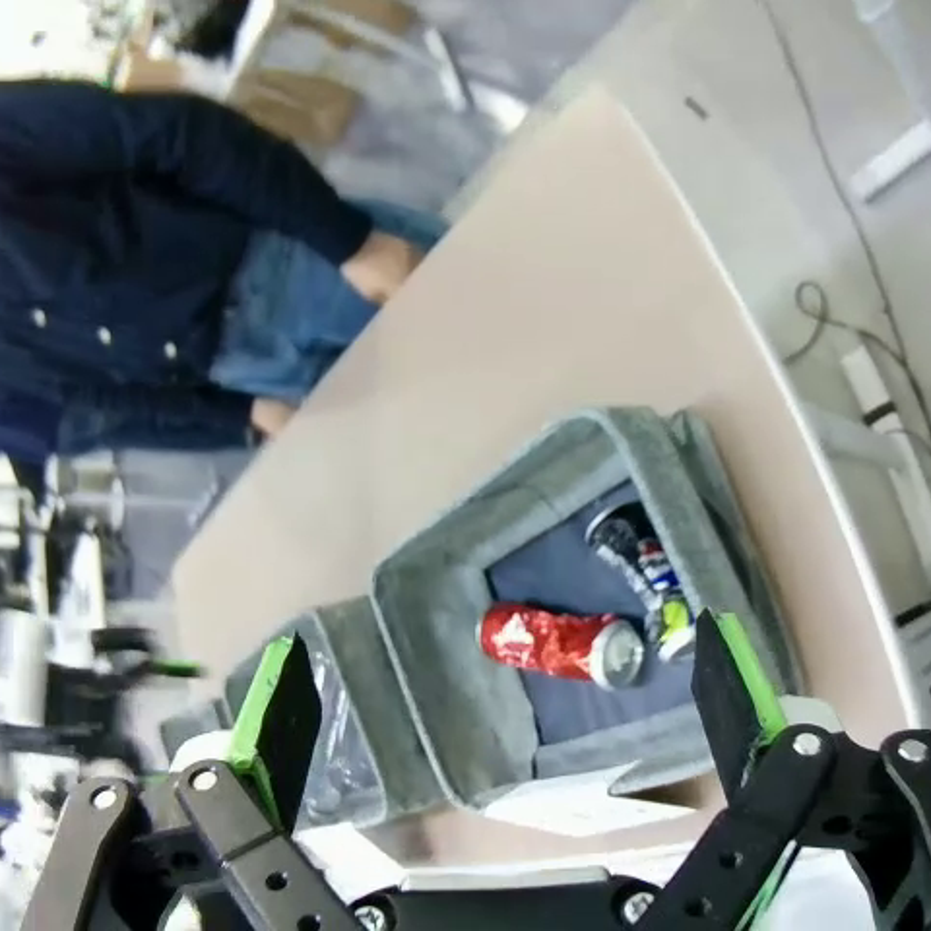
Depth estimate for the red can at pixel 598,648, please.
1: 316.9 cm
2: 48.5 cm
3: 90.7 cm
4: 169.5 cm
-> 2: 48.5 cm
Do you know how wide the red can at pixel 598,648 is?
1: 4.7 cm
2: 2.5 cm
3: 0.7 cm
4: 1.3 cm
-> 1: 4.7 cm
